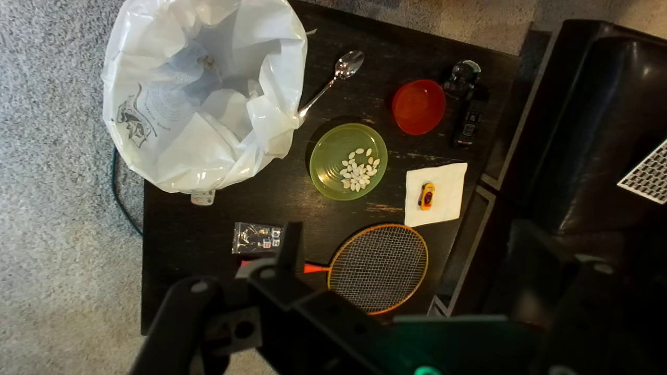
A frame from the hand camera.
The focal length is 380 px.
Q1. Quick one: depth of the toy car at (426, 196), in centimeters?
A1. Looks like 98.4 cm.

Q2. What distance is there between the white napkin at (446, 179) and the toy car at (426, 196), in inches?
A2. Looks like 2.6 in.

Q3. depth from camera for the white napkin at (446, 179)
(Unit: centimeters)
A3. The camera is 98.8 cm from the white napkin at (446, 179).

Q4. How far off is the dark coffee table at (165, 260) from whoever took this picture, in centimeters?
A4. About 85.6 cm.

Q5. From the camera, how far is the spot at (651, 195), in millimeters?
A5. It's roughly 1223 mm from the lens.

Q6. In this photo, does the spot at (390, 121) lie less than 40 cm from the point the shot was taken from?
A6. No.

